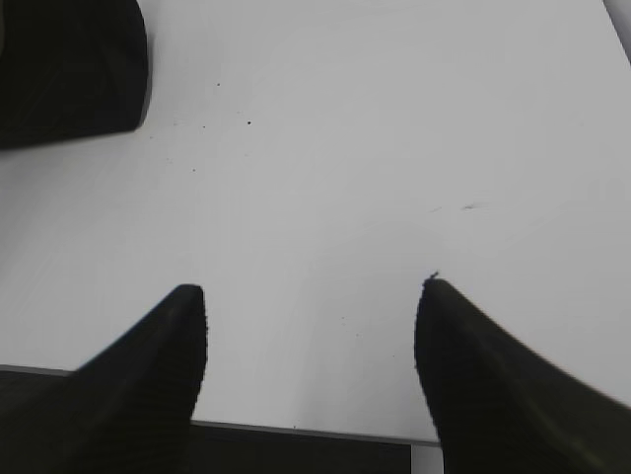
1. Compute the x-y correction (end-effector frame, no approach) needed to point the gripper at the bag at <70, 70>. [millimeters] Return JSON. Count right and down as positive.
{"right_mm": -194, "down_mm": -18}
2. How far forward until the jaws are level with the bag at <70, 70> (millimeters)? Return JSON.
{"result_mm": 324}
